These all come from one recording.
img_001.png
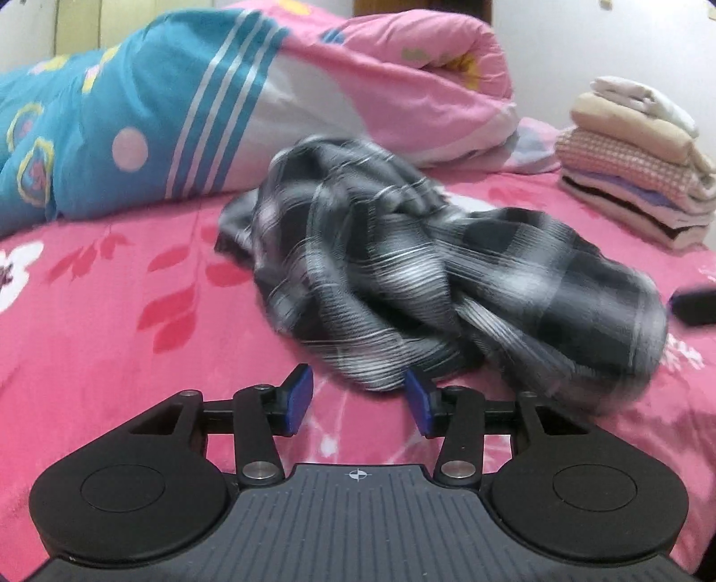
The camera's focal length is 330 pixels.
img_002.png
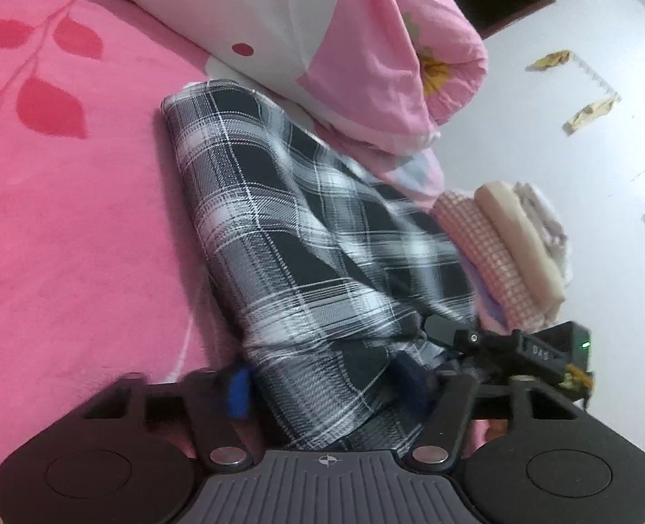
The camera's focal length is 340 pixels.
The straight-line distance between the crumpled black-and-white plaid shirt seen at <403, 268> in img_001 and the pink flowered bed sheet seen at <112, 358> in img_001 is 0.196 m.
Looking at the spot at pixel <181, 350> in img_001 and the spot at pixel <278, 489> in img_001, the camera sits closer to the spot at pixel <278, 489> in img_001.
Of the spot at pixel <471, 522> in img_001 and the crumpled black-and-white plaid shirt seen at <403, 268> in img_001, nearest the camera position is the spot at pixel <471, 522> in img_001.
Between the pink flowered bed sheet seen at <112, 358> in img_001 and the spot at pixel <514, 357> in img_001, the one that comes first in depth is the spot at pixel <514, 357> in img_001.
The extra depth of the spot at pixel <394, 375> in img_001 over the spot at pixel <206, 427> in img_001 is 0.077 m.
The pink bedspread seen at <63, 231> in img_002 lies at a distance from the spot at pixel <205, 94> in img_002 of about 0.125 m.
